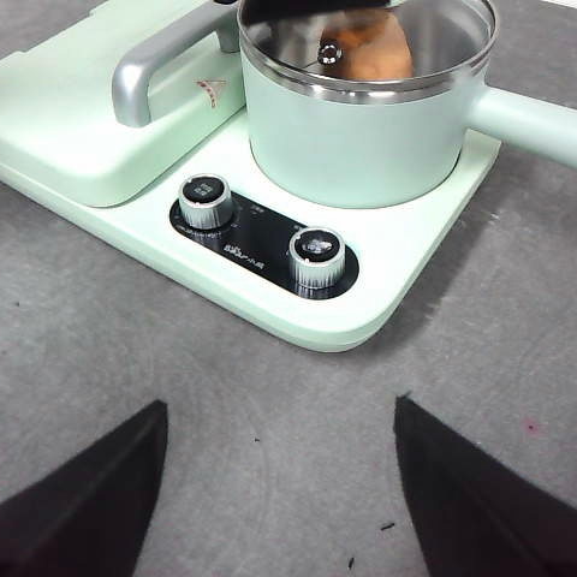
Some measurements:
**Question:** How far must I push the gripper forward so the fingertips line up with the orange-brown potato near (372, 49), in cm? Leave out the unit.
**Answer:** 25.8

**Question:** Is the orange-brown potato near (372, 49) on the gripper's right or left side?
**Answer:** right

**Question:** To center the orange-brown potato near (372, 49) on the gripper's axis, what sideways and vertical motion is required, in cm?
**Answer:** right: 5.6 and up: 8.7

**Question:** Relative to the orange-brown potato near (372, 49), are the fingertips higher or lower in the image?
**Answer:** lower

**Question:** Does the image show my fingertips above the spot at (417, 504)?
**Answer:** yes

